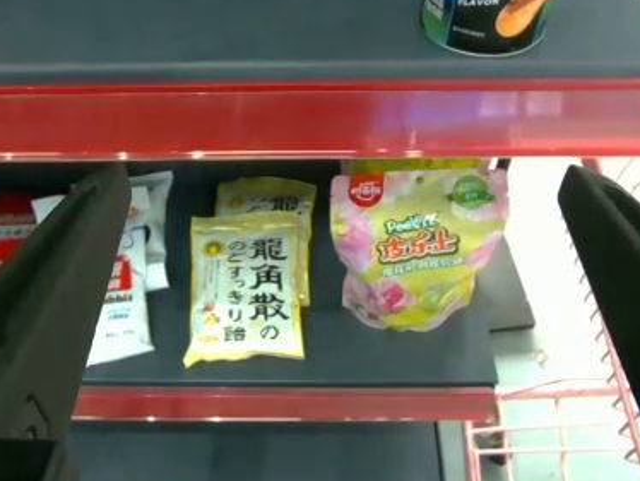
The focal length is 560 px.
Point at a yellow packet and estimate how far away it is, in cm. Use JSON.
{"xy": [247, 288], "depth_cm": 70.6}
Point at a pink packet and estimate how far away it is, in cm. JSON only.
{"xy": [420, 243], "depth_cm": 59.3}
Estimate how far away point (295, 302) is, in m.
0.709
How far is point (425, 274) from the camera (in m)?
0.625
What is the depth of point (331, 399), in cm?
68.0
